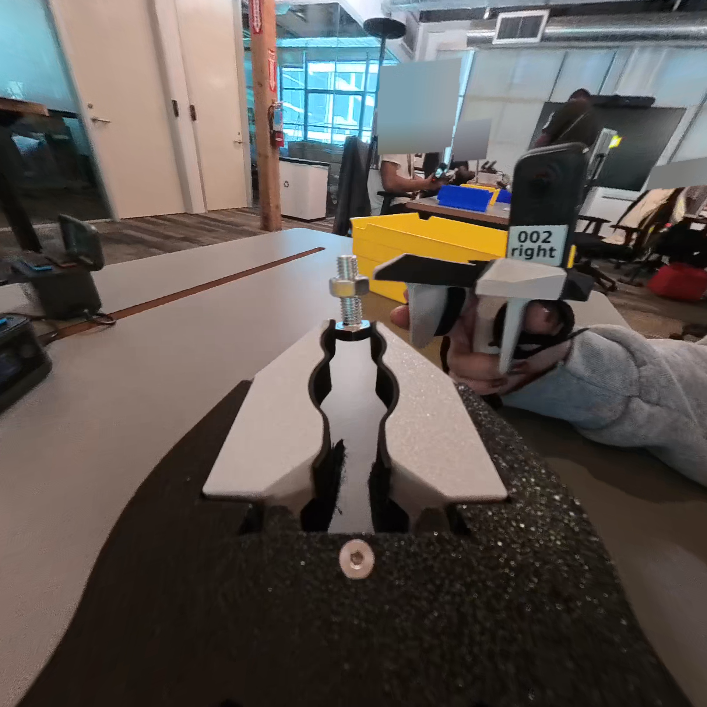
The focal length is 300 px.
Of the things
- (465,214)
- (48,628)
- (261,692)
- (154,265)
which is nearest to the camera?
(261,692)

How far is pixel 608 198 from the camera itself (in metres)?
4.531

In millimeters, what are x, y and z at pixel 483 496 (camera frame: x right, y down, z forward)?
(28, 31, 63)

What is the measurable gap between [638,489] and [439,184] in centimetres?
235.9

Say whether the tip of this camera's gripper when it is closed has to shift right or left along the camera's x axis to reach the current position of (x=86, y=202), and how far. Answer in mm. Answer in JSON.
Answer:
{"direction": "left", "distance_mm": 2785}

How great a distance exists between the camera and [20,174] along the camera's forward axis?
263.5 centimetres

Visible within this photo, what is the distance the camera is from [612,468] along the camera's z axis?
0.736 feet

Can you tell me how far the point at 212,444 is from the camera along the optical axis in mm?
74

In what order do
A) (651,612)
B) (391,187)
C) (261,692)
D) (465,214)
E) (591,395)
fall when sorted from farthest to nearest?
(391,187) → (465,214) → (591,395) → (651,612) → (261,692)

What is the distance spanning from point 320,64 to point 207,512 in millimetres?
6901

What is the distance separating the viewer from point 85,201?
10.134ft

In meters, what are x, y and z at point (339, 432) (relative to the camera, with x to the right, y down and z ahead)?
(-0.011, 0.060, 0.225)

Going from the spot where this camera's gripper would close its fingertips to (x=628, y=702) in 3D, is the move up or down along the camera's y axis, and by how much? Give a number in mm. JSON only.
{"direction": "down", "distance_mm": 59}

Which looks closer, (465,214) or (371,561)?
(371,561)

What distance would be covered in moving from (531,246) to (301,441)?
0.242m

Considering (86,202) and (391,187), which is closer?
(391,187)

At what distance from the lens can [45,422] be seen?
0.667 feet

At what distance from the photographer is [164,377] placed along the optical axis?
0.255 meters

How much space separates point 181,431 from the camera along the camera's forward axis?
210mm

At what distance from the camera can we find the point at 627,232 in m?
3.047

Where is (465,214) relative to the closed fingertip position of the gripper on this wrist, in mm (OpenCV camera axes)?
(605, -738, 1450)

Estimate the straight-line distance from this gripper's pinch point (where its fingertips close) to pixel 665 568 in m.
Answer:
0.222

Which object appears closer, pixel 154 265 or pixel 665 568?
pixel 665 568

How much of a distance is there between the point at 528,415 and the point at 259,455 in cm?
27.0

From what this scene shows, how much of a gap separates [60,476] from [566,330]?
308 mm

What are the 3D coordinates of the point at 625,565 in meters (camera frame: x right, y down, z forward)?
(0.152, 0.119, 0.166)

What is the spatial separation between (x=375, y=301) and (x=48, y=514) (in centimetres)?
39.1
